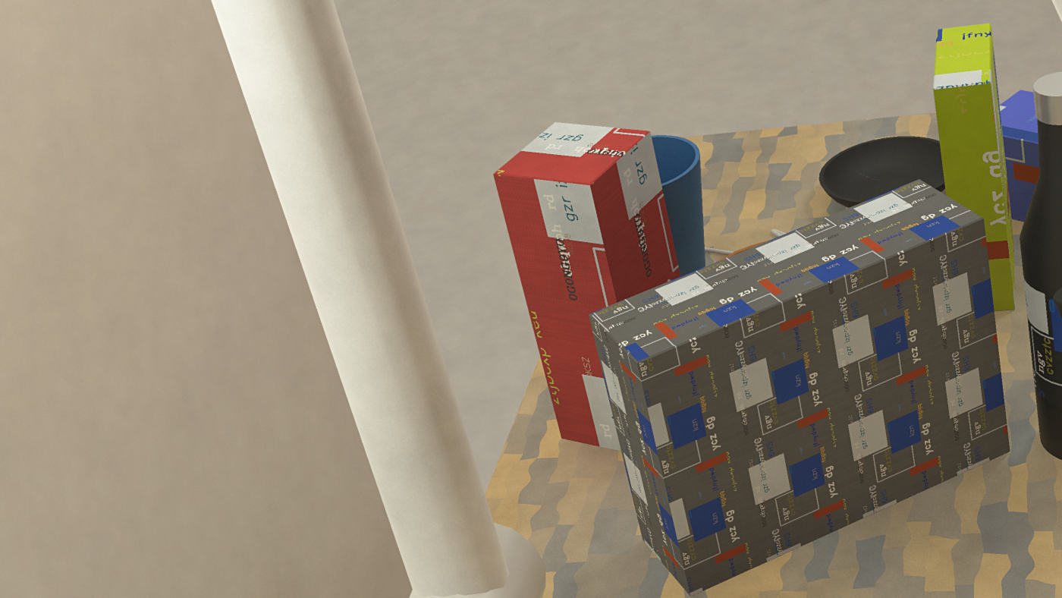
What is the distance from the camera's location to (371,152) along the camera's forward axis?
29.26 inches

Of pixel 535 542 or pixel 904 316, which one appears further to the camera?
pixel 535 542

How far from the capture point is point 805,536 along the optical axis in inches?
41.96

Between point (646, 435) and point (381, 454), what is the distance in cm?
24.3

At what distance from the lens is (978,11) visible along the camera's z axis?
3768mm

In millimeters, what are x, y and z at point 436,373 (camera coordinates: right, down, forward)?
(-41, 32, 792)

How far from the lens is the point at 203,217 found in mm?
1432

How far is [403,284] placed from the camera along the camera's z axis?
2.520 feet

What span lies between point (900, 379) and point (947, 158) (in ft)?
0.655

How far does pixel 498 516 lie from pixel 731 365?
23.0cm

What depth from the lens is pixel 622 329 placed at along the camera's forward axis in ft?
3.294

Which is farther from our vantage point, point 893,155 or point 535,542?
point 893,155

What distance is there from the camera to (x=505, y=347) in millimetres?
3040

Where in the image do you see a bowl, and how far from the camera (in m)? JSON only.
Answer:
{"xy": [881, 168], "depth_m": 1.426}

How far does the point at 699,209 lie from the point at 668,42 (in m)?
2.725

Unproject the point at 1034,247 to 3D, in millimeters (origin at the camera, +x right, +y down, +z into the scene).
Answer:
(278, -28, 1020)

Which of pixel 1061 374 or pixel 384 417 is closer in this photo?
pixel 384 417

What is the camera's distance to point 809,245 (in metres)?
1.038
